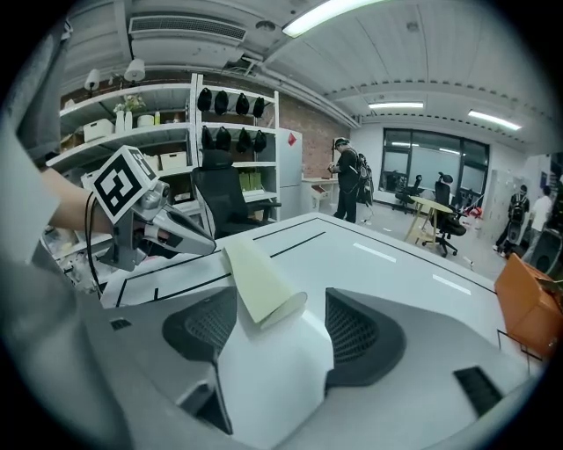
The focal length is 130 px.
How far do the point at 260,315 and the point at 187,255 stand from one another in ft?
0.688

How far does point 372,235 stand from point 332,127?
4328mm

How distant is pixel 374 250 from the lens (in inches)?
9.46

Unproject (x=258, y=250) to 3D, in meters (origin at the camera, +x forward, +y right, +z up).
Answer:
(0.214, -0.038, -0.046)

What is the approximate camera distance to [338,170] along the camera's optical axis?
1.902m

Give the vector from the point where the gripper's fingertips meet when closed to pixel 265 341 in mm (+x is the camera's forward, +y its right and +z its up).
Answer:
(1, -9, -66)

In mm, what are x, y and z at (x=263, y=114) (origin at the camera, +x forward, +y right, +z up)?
(1662, -268, 1640)

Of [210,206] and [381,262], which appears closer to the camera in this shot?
[381,262]

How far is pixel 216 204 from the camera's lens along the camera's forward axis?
0.946 meters

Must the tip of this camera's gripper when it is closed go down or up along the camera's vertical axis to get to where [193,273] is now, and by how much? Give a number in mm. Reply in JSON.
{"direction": "down", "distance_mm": 31}

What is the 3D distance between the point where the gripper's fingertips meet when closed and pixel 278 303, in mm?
30

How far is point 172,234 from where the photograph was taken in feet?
0.479

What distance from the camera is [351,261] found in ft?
0.715

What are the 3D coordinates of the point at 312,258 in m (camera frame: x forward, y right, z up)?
(0.231, 0.057, -0.064)

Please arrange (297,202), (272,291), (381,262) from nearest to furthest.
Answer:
(272,291) < (381,262) < (297,202)

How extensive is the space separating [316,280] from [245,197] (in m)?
1.569

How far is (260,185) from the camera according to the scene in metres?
1.902

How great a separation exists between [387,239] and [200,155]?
5.008ft

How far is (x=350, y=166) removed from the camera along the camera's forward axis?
1.807 metres

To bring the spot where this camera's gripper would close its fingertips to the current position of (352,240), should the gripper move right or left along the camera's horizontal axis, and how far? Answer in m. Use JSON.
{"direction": "right", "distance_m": 0.171}

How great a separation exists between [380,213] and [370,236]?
144.53 inches

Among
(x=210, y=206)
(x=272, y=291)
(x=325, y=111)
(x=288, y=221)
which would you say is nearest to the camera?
(x=272, y=291)

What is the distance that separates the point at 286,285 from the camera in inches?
5.57

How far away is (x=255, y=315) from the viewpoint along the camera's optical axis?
4.40 inches

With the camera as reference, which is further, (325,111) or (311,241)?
(325,111)

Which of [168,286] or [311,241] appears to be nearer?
[168,286]

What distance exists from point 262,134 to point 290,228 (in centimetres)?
147.1
